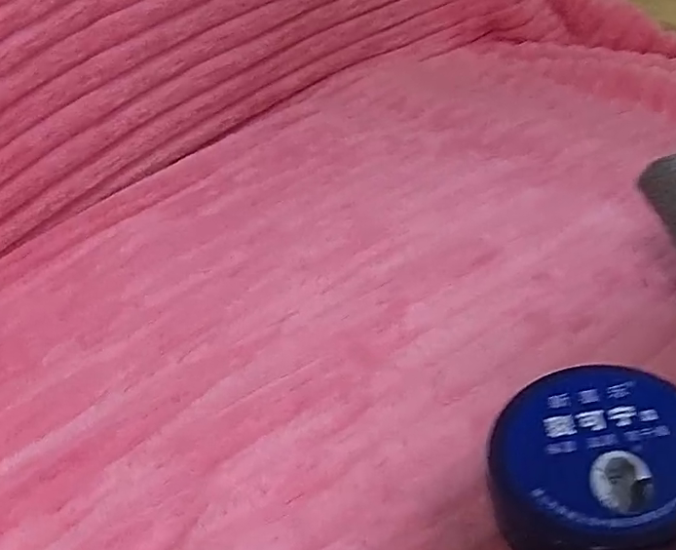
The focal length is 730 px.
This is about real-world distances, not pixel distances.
A straight line from pixel (393, 218) to pixel (536, 475) would be 181 mm long.
Pixel (393, 218) is at a depth of 339 mm.
Relative to the camera, pixel (349, 434) sits at a depth of 232 mm.
The actual distance between pixel (393, 164) and pixel (349, 434) is close to 190 mm.
In the real scene, pixel (97, 10) and pixel (202, 195) are separated by 124 mm, point to point.
The image puts pixel (90, 21) at a depth of 371 mm.
